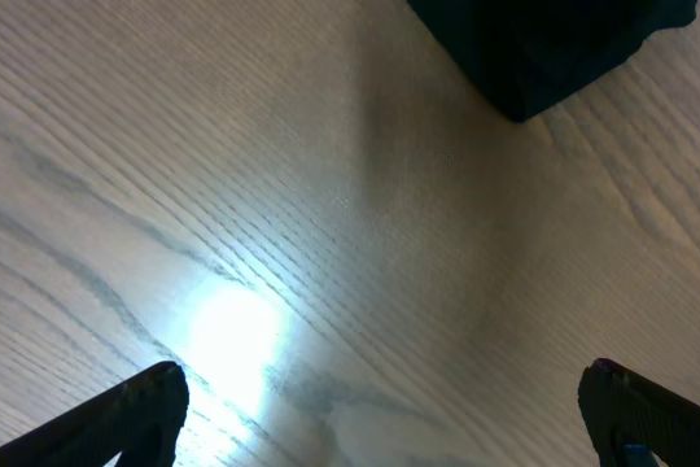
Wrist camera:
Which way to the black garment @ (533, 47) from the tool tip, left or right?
Right.

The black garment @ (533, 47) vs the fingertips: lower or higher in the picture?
Higher.

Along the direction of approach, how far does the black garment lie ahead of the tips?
18.6 cm.

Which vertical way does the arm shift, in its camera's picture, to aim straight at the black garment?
Up.

